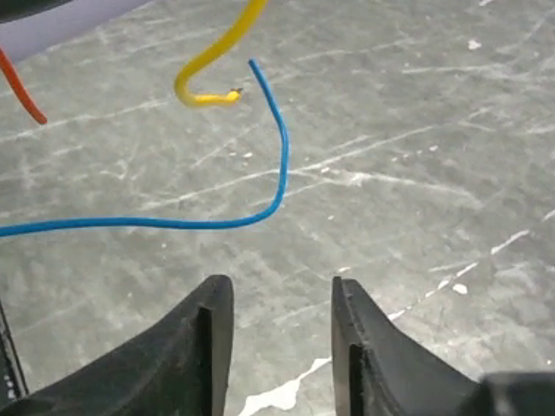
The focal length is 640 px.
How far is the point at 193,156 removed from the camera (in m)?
0.525

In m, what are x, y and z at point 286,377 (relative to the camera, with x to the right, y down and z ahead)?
(0.005, 0.098, 0.370)

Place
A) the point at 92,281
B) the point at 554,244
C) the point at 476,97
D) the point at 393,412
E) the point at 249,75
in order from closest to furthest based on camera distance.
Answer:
1. the point at 393,412
2. the point at 554,244
3. the point at 92,281
4. the point at 476,97
5. the point at 249,75

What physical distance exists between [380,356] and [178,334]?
3.3cm

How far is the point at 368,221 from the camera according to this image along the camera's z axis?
0.438 meters

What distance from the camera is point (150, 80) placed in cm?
61.6

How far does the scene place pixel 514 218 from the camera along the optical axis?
41.3 centimetres

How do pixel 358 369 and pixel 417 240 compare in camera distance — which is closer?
pixel 358 369

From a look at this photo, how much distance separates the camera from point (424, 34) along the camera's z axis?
1.889 feet

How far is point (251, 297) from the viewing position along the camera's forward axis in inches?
16.29

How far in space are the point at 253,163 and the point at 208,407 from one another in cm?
39.0

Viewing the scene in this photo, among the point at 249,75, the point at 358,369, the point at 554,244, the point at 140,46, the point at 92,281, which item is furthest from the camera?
the point at 140,46

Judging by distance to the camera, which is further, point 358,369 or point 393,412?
point 358,369

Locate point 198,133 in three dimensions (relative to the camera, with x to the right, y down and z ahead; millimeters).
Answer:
(-67, -63, 545)

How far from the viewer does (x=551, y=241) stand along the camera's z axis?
1.294 feet

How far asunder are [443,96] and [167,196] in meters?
0.234

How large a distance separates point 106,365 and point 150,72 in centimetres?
56.2

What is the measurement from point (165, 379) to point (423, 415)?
0.119 feet

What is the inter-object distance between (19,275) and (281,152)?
216mm

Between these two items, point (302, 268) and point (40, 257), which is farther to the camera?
point (40, 257)

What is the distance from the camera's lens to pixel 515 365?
343mm

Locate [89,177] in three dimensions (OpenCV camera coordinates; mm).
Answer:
(-155, -25, 535)

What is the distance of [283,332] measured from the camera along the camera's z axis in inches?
15.38
